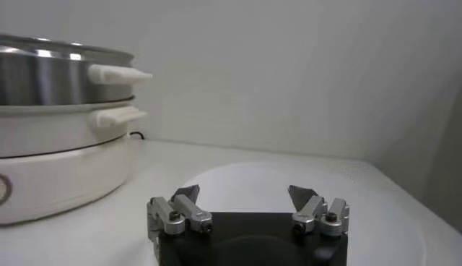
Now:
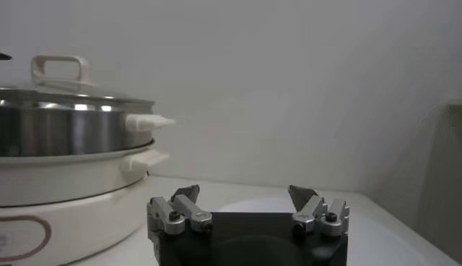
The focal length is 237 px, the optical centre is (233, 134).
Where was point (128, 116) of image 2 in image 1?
[91, 66]
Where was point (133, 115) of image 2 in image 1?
[97, 65]
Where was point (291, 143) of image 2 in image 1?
[290, 105]
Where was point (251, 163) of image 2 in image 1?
[248, 127]
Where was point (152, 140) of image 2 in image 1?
[132, 97]
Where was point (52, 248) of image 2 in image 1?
[16, 203]
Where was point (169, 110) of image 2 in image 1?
[161, 70]
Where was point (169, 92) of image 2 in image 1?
[160, 51]
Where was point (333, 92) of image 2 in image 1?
[339, 48]
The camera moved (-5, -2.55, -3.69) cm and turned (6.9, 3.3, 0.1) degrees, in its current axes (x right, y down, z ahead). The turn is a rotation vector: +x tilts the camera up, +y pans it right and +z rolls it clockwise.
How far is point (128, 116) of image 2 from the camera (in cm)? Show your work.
In image 1: (91, 66)
Lens distortion: small
Without the rotation = (91, 66) rotated by (-6.9, -3.3, -0.1) degrees = (76, 94)
Disparity in x = 76 - 128 = -52 px
Pixels from centre = 76 - 233 = -157 px
Depth = (focal length * move right - pixels from centre * move ahead) / disparity = (237 * (-5) - (-157) * (-3.69)) / (-52) = (-1185 - 579.33) / (-52) = -1764.33 / (-52) = 33.9 cm
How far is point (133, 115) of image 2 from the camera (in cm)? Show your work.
In image 1: (97, 65)
Lens distortion: small
Without the rotation = (97, 65) rotated by (-6.9, -3.3, -0.1) degrees = (82, 93)
Disparity in x = 82 - 133 = -51 px
Pixels from centre = 82 - 233 = -151 px
Depth = (focal length * move right - pixels from centre * move ahead) / disparity = (237 * (-5) - (-151) * (-3.69)) / (-51) = (-1185 - 557.19) / (-51) = -1742.19 / (-51) = 34.2 cm
